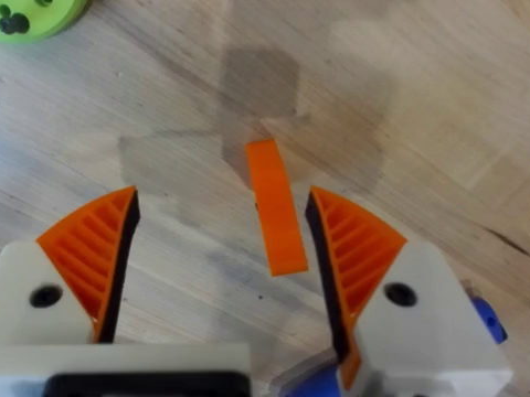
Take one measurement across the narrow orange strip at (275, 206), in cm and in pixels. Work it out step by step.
Actual size ≈ 2.0 cm
Edges: (257, 210), (293, 203)
Apparent size = √((293 - 257)² + (210 - 203)²) = 37 px
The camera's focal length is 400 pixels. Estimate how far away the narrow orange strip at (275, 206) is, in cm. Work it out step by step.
Distance from the camera = focal length × actual size / apparent size = 400 × 2.0 / 37 = 21.6 cm
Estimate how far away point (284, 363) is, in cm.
37.6
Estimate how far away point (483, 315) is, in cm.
31.9
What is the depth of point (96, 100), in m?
0.26
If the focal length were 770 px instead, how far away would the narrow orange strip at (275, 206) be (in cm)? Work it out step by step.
Distance from the camera = focal length × actual size / apparent size = 770 × 2.0 / 37 = 41.6 cm
